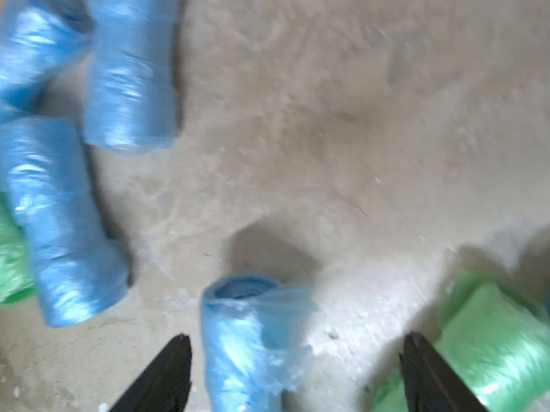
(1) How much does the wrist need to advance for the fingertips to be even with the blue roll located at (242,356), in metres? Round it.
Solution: ~0.03 m.
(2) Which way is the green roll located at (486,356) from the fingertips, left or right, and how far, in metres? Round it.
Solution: Right 0.07 m.
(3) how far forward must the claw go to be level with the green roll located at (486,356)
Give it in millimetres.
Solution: ~17 mm.
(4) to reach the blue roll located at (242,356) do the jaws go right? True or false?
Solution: False.
